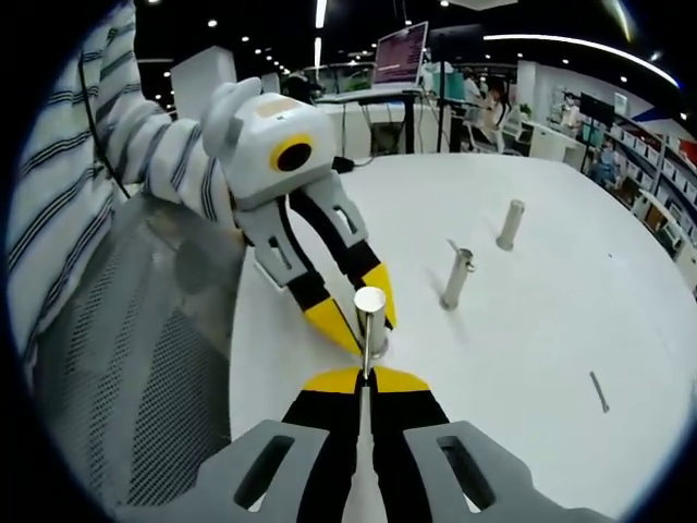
**How far is the point at (325,262) from where the picture was taken in mm? A rough figure will do.**
261 mm.

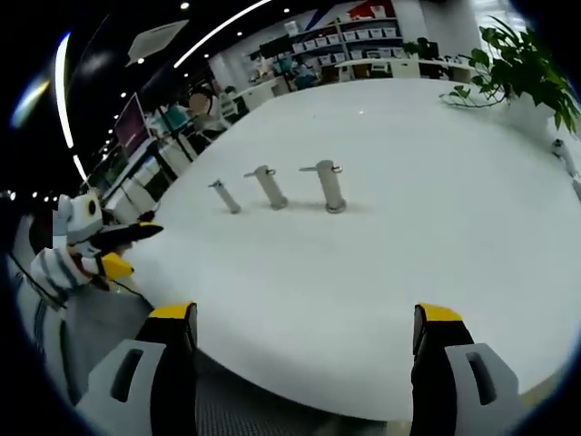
**How far is the point at (188,144) from where the picture was taken in mm? A rough figure will do.**
1825 mm.

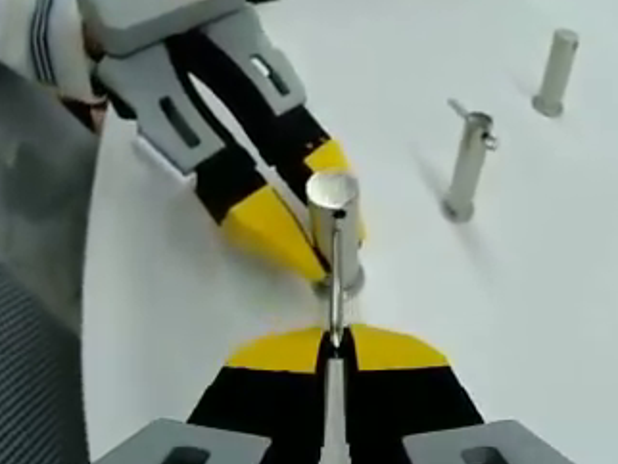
**How far is the point at (75,242) from where the picture was taken in mm? A rough figure will do.**
234 mm.

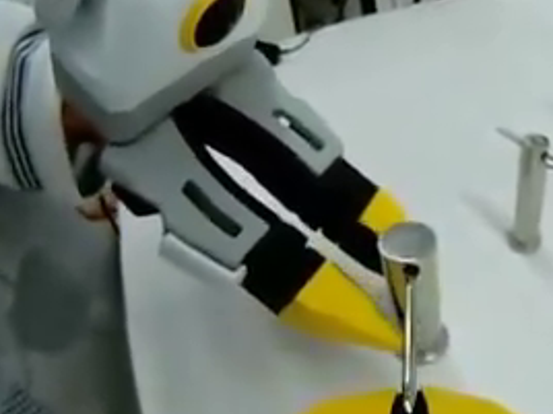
**How far is the point at (67,324) from where the picture was taken in mm? A rough figure will do.**
223 mm.

